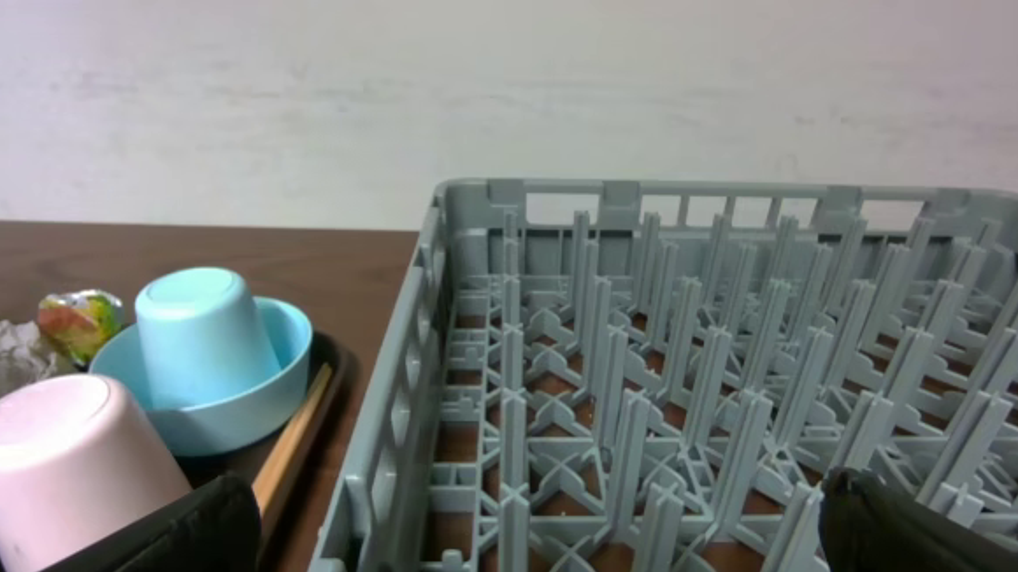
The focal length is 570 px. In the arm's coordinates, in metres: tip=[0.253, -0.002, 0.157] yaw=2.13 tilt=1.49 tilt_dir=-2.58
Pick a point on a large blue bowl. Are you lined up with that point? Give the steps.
Large blue bowl: at (206, 430)
Where the gripper would land if lowered vertically: below the image
Gap right in the image ≈ -0.175 m
Gap up in the image ≈ 0.169 m
Image right, in the arm's axes = (cos(yaw), sin(yaw)) = (cos(2.13), sin(2.13)) = (-0.531, 0.848)
Image up, in the arm's axes = (-sin(yaw), cos(yaw)) = (-0.848, -0.531)
Move = gap right · image right + gap up · image up = -0.175 · (-0.531, 0.848) + 0.169 · (-0.848, -0.531) = (-0.050, -0.238) m
Goal = tip + move = (0.253, -0.002) + (-0.050, -0.238) = (0.203, -0.240) m
Distance to move = √((-0.050)² + (-0.238)²) = 0.243 m
Lined up (within 0.02 m)? 0.243 ≥ 0.02, so no
